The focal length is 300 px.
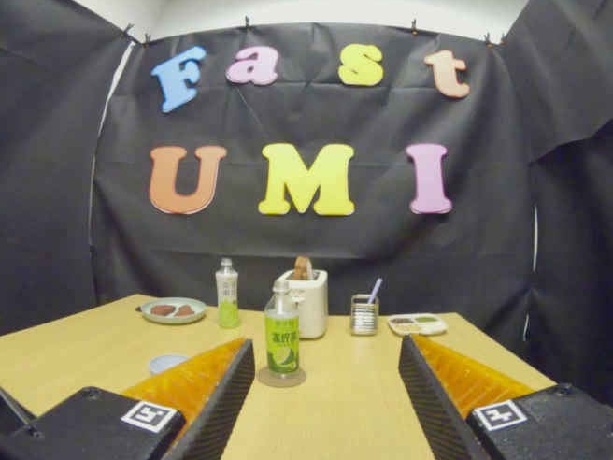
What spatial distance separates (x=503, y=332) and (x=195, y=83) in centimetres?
166.3

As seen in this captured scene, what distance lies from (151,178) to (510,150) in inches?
53.78

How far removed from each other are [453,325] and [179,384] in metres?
0.787

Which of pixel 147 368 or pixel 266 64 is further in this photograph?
pixel 266 64

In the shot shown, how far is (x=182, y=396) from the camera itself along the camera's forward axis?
9.0cm

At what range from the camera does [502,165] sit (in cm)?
89.9

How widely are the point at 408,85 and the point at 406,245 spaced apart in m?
0.696

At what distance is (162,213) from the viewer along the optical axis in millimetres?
1037

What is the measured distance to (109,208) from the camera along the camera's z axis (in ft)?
3.362

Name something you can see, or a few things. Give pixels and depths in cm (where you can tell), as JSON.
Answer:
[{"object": "white holder", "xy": [310, 303], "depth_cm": 71.6}, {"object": "black cloth wall", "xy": [5, 185]}, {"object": "small glass", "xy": [363, 314]}, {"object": "bottle", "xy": [282, 337], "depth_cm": 49.7}, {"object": "small pale round dish", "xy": [165, 363]}, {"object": "flat tray", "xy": [419, 325], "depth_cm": 69.8}]

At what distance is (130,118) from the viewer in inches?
41.89

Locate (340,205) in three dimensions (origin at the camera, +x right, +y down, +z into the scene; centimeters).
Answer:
(11.3, -9.4, 99.9)

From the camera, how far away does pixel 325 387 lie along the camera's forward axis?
459mm

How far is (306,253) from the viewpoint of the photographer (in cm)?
100.0

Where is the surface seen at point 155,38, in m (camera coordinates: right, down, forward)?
(-0.852, -1.161, 1.136)

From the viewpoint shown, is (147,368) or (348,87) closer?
(147,368)

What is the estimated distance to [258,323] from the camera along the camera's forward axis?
0.798 m
